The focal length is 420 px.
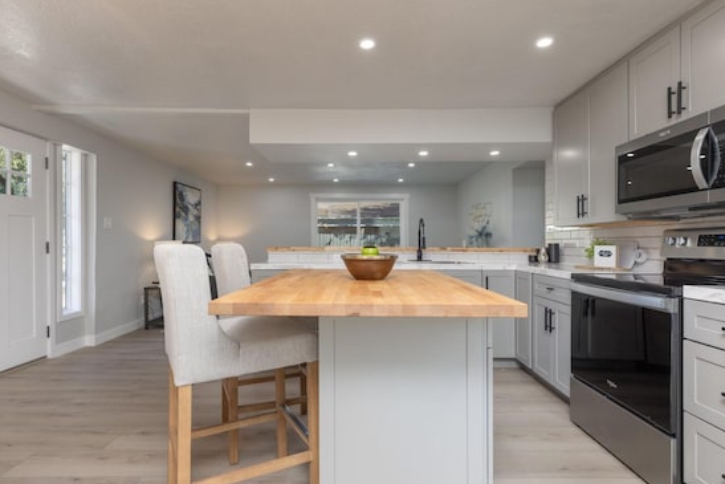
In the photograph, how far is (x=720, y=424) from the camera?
1.56 metres

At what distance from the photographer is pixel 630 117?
8.06 ft

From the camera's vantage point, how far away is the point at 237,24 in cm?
215

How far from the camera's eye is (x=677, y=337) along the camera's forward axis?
1.72 meters

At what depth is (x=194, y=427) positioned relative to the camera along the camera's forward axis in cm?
241

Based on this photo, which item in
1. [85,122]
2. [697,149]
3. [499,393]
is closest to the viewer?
[697,149]

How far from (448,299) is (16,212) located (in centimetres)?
371

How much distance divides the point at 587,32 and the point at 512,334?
2324 mm

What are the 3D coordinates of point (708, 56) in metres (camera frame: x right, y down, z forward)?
(1.57, -0.84, 1.94)

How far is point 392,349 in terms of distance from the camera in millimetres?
1483

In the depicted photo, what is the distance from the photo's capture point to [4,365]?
3.30m

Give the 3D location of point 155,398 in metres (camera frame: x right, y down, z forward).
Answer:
(-1.38, 1.04, 2.80)

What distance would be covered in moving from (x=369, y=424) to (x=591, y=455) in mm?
1325

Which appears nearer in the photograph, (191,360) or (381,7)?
(191,360)

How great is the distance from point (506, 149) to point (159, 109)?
298 centimetres

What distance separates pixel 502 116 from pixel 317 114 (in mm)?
1527

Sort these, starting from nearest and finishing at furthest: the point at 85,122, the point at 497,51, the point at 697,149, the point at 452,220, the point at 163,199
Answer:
the point at 697,149, the point at 497,51, the point at 85,122, the point at 163,199, the point at 452,220

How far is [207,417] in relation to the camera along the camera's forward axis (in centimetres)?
254

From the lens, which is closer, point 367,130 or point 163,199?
point 367,130

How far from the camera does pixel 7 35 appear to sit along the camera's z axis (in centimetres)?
227

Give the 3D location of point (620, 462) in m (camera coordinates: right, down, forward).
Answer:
(1.23, 1.05, 2.03)

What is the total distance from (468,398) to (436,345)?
0.71ft

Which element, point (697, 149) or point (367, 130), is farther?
point (367, 130)
